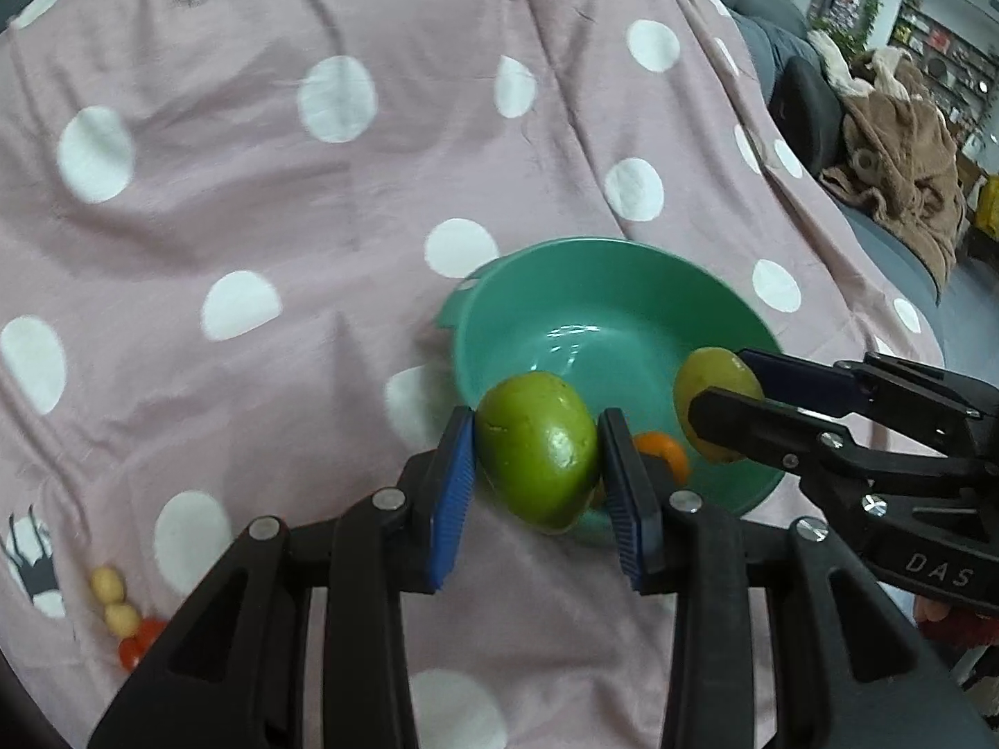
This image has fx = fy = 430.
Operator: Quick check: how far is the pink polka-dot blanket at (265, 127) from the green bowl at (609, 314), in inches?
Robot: about 11.9 inches
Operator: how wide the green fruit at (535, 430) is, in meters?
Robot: about 0.032 meters
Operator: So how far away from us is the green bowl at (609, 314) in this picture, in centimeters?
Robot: about 32.8 centimeters
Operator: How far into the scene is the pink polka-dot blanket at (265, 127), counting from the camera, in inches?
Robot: about 9.5 inches
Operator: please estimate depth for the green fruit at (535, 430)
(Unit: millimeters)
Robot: about 102 millimeters
